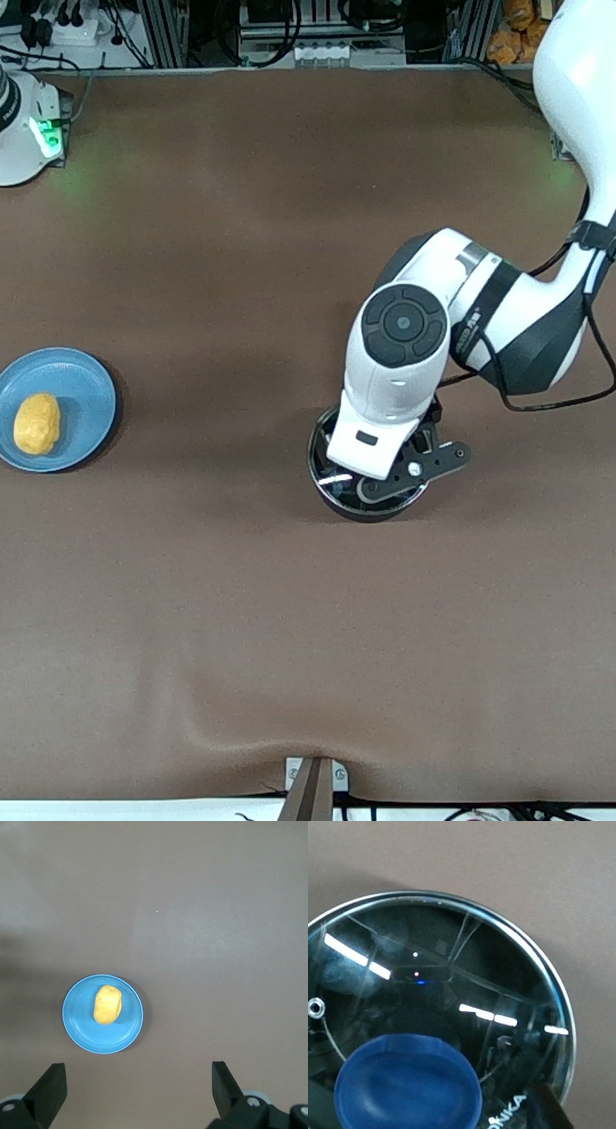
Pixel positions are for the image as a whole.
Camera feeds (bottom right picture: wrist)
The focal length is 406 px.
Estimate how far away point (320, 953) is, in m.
0.218
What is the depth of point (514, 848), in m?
0.276
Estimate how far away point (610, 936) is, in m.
0.284
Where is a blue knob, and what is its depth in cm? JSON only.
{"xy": [405, 1086], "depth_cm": 16.9}
